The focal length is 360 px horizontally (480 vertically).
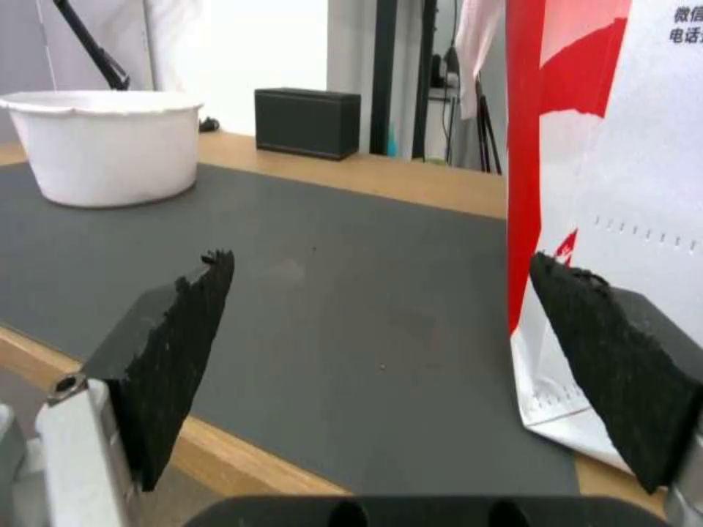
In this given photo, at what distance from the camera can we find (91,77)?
1040mm

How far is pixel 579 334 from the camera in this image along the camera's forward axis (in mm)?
101

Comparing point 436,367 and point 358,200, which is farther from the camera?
point 358,200

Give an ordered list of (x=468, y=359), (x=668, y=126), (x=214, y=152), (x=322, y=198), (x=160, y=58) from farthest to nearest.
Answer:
(x=160, y=58) > (x=214, y=152) > (x=322, y=198) > (x=468, y=359) > (x=668, y=126)

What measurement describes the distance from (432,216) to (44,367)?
448mm

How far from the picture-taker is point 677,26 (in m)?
0.151

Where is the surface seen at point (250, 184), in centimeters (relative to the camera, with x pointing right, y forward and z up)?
(-17.3, 59.8, 10.7)

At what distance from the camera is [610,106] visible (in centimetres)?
16.9

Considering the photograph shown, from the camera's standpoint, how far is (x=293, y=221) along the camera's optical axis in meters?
0.484

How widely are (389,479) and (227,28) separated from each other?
932mm

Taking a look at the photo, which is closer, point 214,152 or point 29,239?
point 29,239

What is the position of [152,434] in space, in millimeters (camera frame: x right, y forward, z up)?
(-47, 84, -29)

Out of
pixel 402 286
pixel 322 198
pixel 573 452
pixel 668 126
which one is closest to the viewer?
pixel 668 126

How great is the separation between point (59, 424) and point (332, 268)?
0.324 metres

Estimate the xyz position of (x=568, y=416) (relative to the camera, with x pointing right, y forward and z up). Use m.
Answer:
(0.123, 0.203, -0.063)

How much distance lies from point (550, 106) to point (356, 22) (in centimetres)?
84.6

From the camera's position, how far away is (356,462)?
0.682ft

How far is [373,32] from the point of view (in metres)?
1.011

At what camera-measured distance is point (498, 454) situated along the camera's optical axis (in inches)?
8.46

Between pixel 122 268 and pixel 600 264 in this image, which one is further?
pixel 122 268

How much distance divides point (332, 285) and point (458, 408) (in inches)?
6.32

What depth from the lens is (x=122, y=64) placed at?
3.259 feet

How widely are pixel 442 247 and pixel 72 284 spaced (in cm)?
39.3
